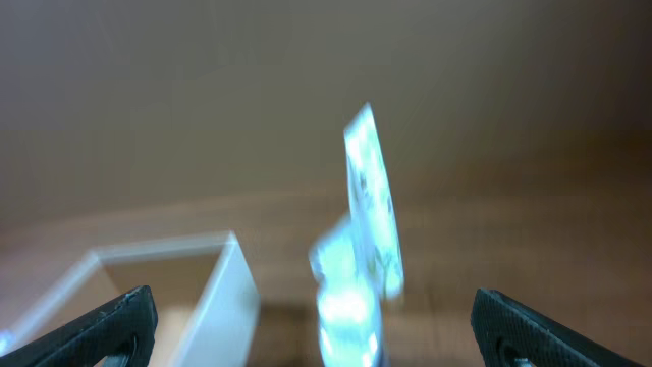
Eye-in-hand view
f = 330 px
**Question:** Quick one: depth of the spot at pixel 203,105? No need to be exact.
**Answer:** Its depth is about 60 cm.

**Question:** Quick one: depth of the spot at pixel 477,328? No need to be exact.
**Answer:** Its depth is about 9 cm.

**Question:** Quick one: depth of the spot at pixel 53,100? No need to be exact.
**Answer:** Its depth is about 62 cm.

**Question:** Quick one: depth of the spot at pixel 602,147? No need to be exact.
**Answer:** Its depth is about 58 cm.

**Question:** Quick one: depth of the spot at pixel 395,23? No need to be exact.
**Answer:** Its depth is about 51 cm.

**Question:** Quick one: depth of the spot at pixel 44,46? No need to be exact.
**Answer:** Its depth is about 57 cm.

